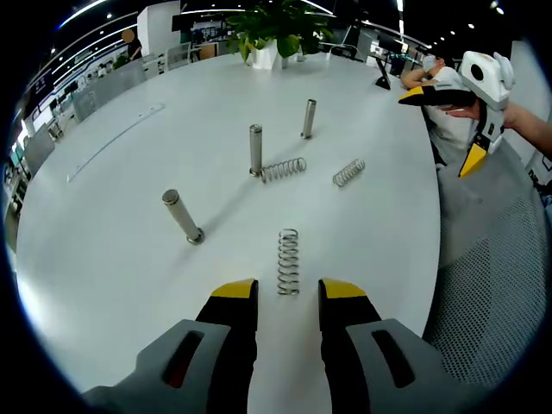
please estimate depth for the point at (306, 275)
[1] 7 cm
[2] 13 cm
2

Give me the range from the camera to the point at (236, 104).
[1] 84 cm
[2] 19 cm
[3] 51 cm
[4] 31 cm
4

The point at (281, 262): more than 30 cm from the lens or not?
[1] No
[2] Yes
1

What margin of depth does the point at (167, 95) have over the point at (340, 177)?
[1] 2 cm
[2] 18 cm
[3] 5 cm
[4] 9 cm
2

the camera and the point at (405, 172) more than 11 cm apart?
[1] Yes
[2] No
1

